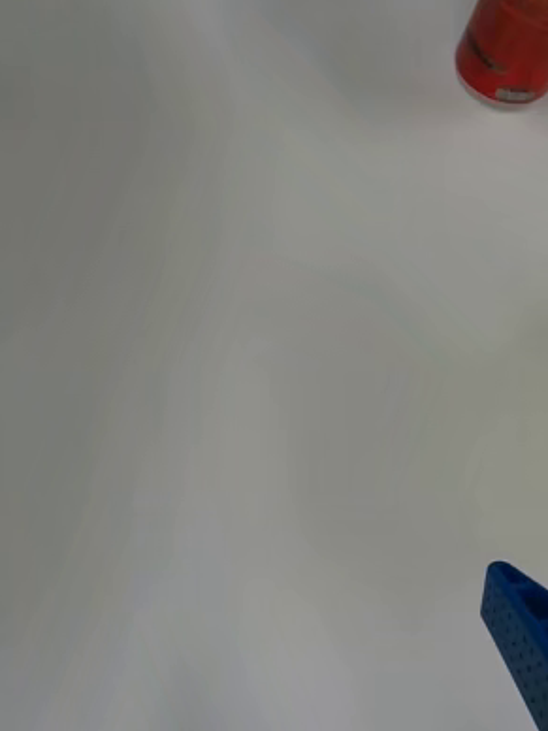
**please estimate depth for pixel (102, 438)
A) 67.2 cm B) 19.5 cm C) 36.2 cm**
C

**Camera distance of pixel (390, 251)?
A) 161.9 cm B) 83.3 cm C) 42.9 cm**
C

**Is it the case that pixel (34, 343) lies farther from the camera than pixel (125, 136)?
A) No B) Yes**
A

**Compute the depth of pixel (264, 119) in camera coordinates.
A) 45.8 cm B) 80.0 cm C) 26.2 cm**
A

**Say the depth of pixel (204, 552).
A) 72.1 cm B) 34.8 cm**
B

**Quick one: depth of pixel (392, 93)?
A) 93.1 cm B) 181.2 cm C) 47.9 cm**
C

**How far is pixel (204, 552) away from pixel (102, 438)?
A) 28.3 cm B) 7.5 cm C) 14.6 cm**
B

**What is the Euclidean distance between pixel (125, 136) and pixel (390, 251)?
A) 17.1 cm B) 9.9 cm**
A

